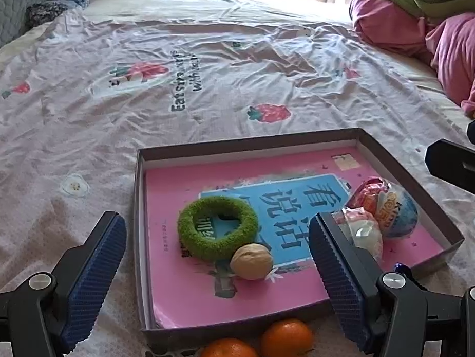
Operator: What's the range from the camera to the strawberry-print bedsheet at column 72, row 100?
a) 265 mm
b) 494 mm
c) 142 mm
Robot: b
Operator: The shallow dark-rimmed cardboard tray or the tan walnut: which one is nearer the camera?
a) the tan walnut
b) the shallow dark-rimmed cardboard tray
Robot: a
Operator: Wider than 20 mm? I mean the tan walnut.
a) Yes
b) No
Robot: a
